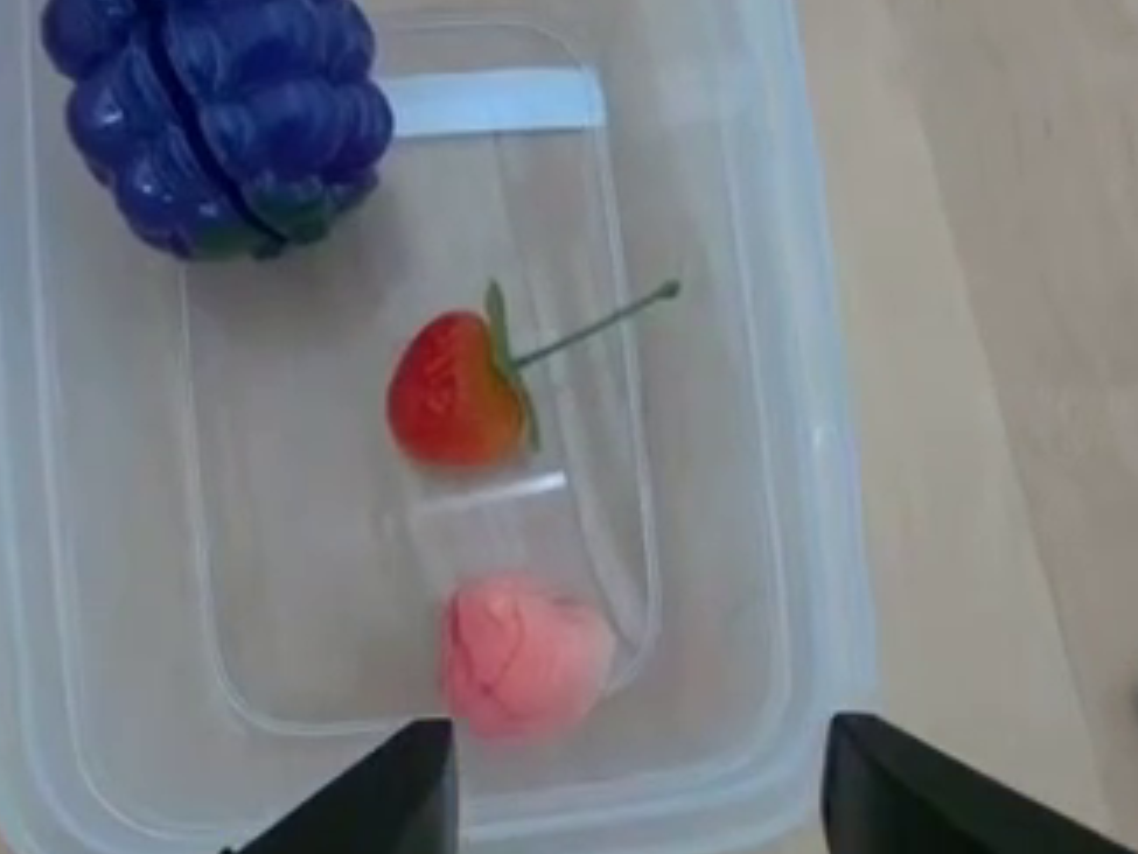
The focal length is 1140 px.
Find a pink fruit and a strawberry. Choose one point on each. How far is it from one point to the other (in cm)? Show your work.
Pink fruit: at (526, 656), depth ≈ 18.0 cm
Strawberry: at (453, 390), depth ≈ 18.7 cm
Gap across the image ≈ 4.5 cm
Depth gap = 18.7 - 18.0 = 0.7 cm
Total distance = √(gap across the image² + depth gap²) = √(4.5² + 0.7²) = 4.6 cm
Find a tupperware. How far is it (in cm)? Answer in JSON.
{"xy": [71, 806], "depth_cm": 19.6}
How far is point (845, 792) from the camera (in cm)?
9.8
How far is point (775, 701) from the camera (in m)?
0.204
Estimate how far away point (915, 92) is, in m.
0.217
